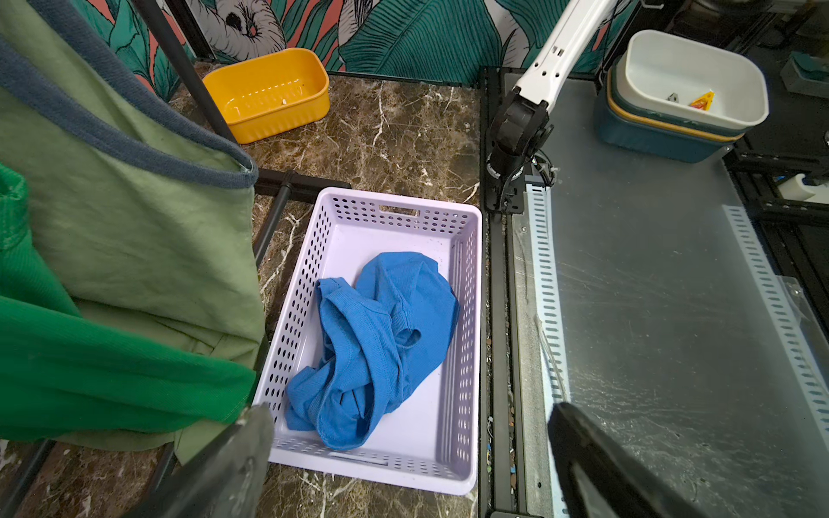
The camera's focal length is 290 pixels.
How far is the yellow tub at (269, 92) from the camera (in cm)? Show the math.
Actual size: about 16.9 cm
Opposite edges: (258, 57), (283, 132)
Apparent size = sqrt((283 - 258)^2 + (132 - 57)^2) = 79 px
Depth = focal length * actual size / apparent size = 290 * 16.9 / 79 = 62.0 cm
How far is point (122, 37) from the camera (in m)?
0.576
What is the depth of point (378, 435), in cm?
38.8
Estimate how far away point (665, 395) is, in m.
0.416
